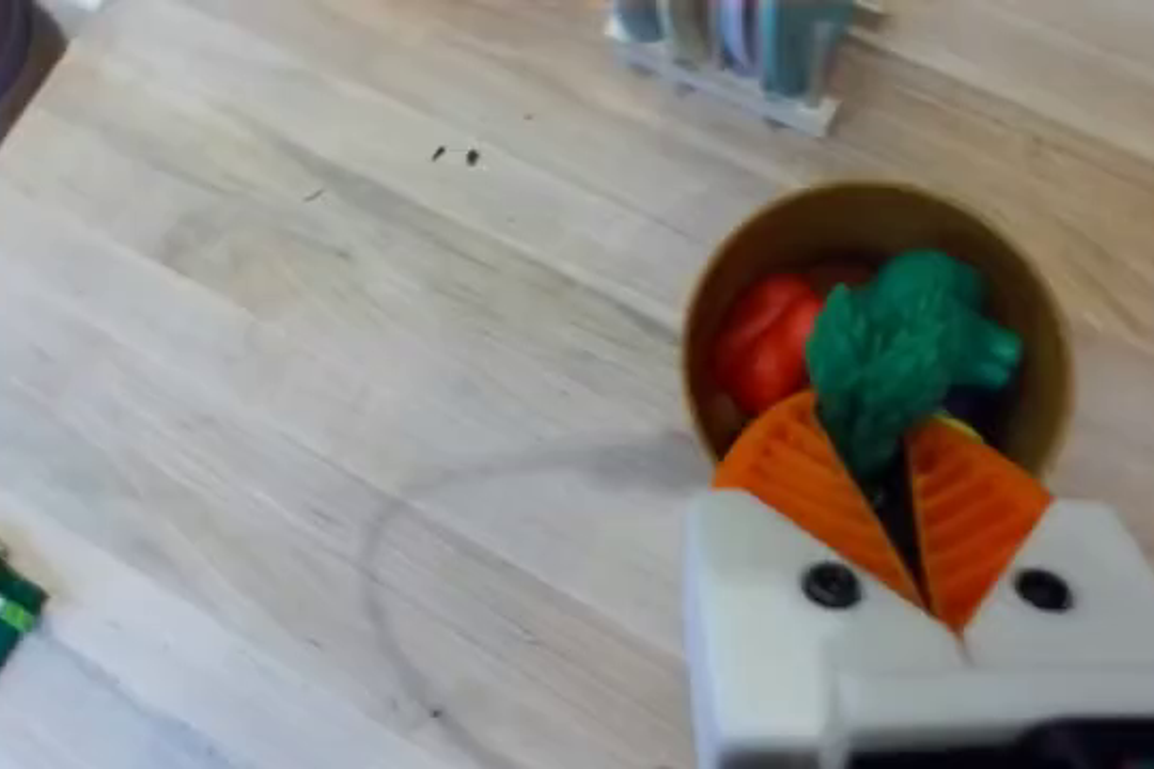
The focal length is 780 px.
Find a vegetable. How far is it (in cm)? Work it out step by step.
Position in the image: (766, 332)
Edges: (749, 413), (780, 275)
Apparent span = √((780 - 749)² + (413 - 275)²) = 141 px
Actual span ≈ 5.9 cm
Depth = focal length · actual span / apparent span = 780 · 5.9 / 141 = 32.6 cm
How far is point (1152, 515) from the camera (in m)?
0.356
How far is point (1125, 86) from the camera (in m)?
0.395
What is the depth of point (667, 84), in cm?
41.3
